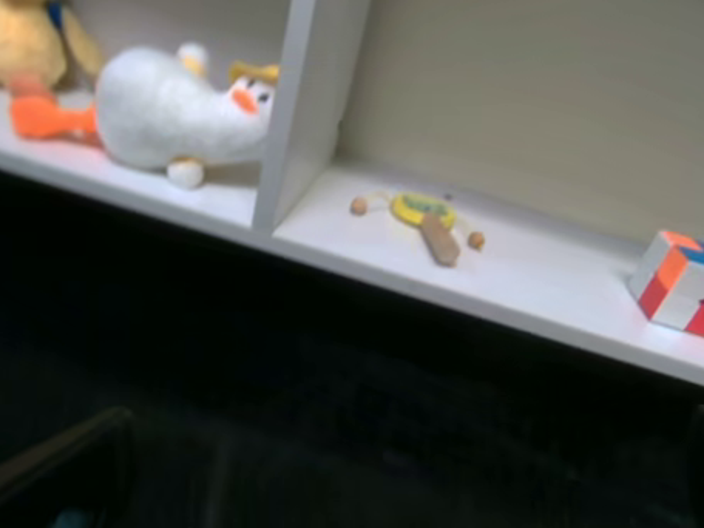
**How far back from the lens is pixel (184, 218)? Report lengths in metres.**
0.319 metres

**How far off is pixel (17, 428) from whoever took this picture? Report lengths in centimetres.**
26.6 centimetres

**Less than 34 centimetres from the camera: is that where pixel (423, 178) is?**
no

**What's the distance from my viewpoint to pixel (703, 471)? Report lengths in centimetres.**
8.5 centimetres

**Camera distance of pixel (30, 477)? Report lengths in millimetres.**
72 millimetres

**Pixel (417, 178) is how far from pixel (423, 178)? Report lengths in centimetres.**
0.8 centimetres

